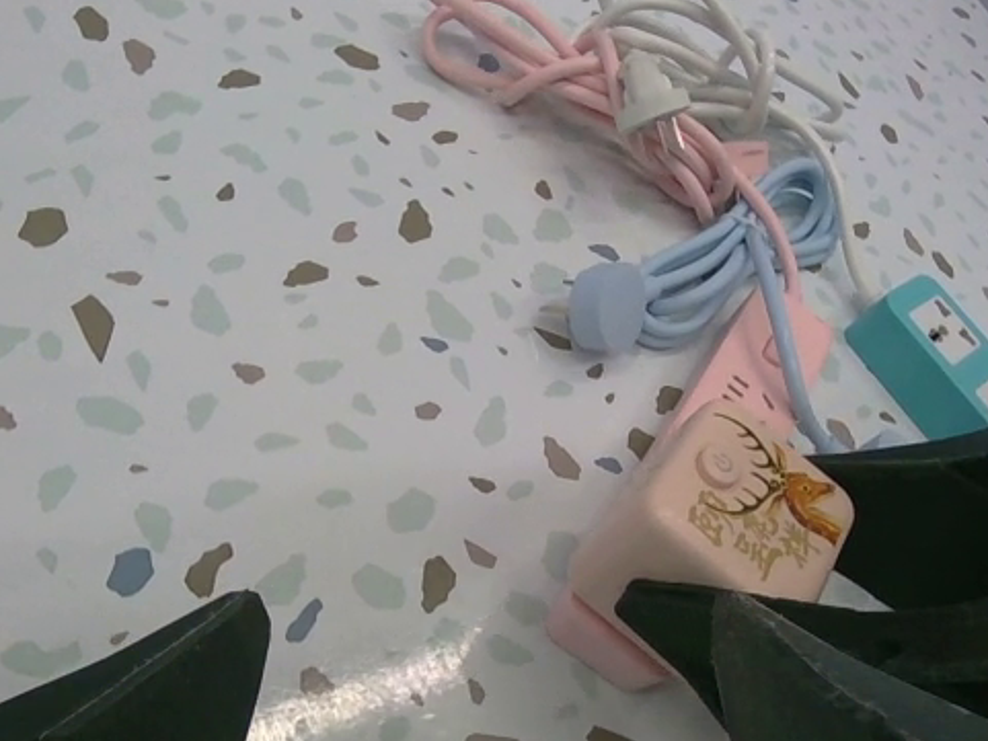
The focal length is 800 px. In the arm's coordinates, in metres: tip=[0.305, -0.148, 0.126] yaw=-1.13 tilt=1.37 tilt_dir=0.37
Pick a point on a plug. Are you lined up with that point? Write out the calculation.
Plug: at (652, 99)
Spot straight below the gripper: (376, 735)
Gap right in the image ≈ 0.087 m
Gap up in the image ≈ 0.266 m
Image right, in the arm's axes = (cos(yaw), sin(yaw)) = (cos(-1.13), sin(-1.13)) = (0.427, -0.904)
Image up, in the arm's axes = (-sin(yaw), cos(yaw)) = (0.904, 0.427)
Move = gap right * image right + gap up * image up = 0.087 * (0.427, -0.904) + 0.266 * (0.904, 0.427) = (0.278, 0.035) m
Goal = tip + move = (0.305, -0.148) + (0.278, 0.035) = (0.583, -0.113) m
Length of the move = sqrt(0.278^2 + 0.035^2) = 0.280 m
Lined up (within 0.02 m)? 0.280 >= 0.02, so no
